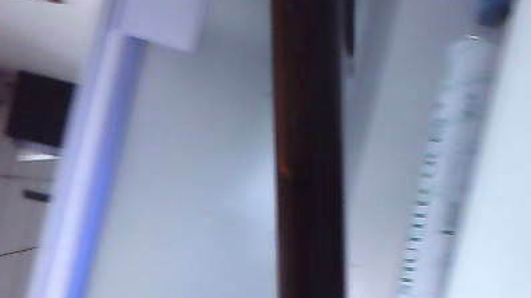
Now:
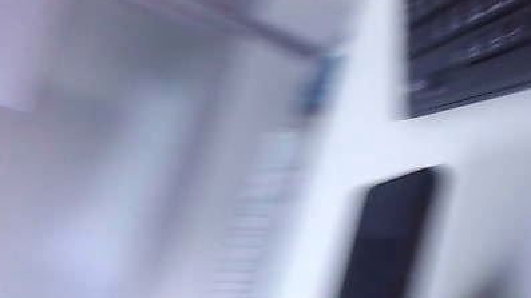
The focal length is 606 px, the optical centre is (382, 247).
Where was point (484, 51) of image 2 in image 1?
out of view
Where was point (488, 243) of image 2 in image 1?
out of view
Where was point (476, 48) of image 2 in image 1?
out of view
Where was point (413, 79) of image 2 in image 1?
out of view
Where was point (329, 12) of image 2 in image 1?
out of view
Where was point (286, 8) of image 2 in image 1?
out of view
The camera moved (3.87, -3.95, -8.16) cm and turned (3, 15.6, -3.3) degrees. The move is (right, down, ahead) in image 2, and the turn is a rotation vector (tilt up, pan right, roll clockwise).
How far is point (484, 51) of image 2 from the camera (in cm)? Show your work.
Match in image 1: out of view, so can't triangulate
Depth by eye ≈ 32.1 cm
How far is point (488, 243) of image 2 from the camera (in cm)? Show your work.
Match in image 1: out of view, so can't triangulate
Depth by eye ≈ 30.8 cm
